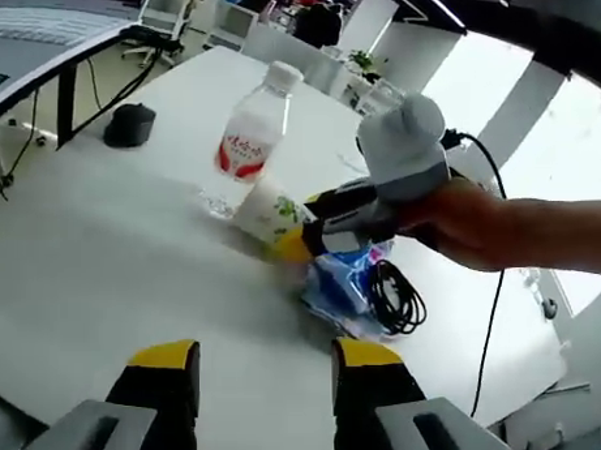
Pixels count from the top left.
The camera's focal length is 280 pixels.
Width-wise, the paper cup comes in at 5.5 cm.
